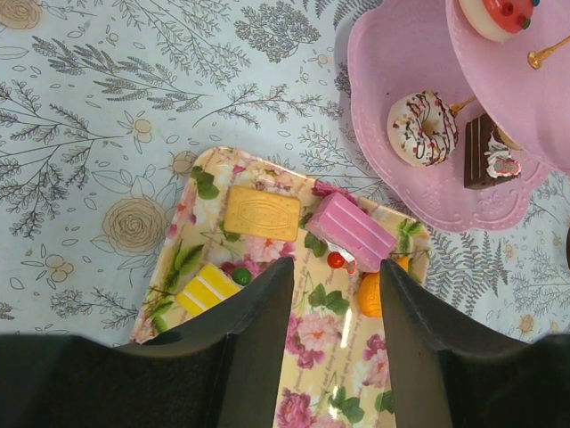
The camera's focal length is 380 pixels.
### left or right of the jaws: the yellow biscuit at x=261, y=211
left

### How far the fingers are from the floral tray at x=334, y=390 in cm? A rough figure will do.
20

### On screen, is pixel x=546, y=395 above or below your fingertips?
below

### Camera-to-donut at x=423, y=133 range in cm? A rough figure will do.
34

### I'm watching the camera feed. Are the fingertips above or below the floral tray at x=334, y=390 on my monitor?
above

